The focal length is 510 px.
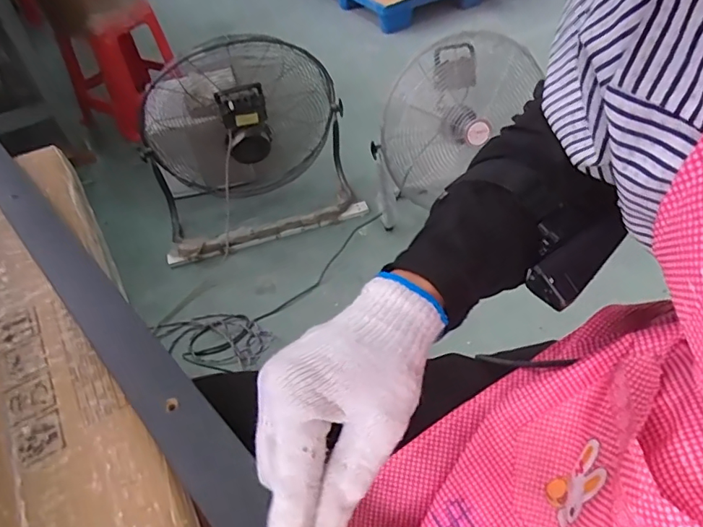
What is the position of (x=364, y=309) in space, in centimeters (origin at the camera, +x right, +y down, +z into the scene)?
(0.7, 2.5, 28.1)

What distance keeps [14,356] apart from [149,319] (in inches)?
45.56

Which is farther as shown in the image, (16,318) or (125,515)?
(16,318)

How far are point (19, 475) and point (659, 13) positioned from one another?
415 mm

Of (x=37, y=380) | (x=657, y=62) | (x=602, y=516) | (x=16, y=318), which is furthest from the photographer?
(x=16, y=318)

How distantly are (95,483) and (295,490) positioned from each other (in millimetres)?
150

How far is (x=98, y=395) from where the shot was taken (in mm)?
351

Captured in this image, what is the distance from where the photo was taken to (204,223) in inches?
66.24

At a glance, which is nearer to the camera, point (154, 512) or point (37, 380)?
point (154, 512)

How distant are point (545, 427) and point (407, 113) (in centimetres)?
124.1

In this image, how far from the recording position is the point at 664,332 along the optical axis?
0.319 m

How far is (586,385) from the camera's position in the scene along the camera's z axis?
34.0 cm

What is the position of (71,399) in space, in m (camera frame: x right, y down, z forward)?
(-0.194, 0.094, 0.352)

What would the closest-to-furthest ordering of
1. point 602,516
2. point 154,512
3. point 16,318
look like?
point 602,516 < point 154,512 < point 16,318

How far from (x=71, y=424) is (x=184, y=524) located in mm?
108

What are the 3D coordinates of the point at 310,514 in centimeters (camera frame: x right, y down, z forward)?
(-1.9, 11.8, 23.9)

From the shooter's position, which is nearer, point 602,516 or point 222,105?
point 602,516

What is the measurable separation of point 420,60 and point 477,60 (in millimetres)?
152

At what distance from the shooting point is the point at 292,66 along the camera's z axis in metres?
1.394

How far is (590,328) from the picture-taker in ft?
1.253

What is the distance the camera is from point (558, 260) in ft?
1.026

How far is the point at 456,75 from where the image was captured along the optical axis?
1.463m

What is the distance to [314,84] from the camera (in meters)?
1.512
